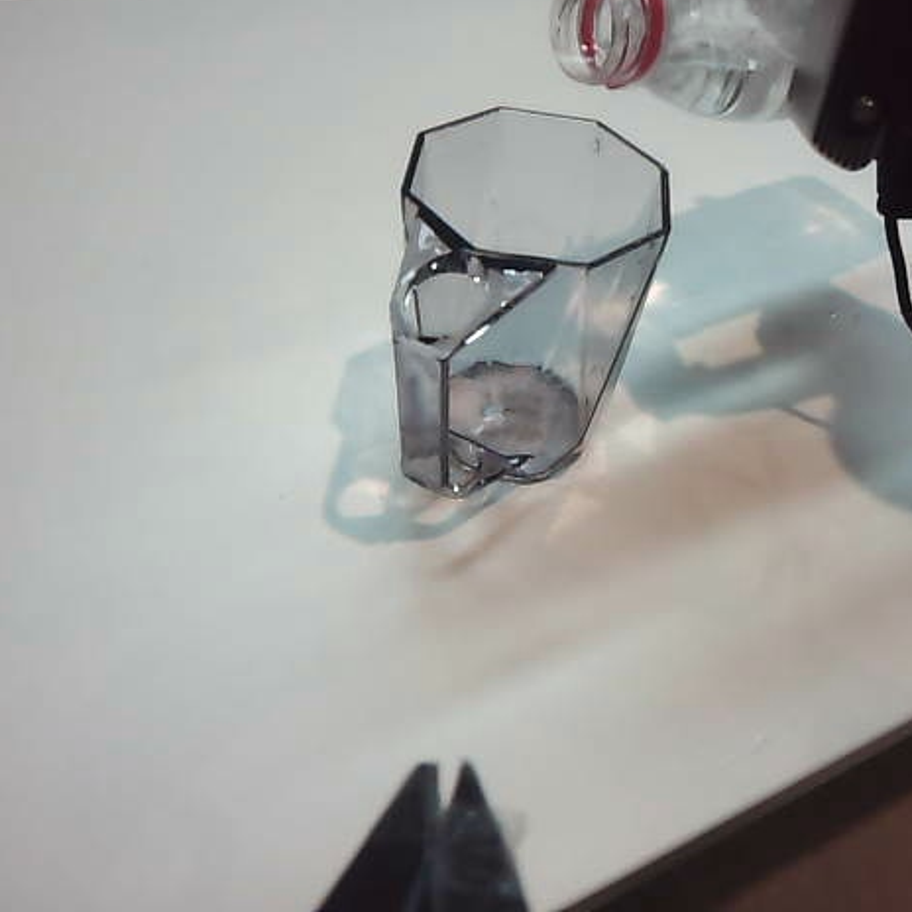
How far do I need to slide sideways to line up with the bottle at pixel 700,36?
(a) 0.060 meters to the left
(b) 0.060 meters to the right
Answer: b
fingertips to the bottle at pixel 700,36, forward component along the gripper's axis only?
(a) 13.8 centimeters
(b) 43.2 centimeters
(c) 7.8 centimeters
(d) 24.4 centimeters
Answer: d
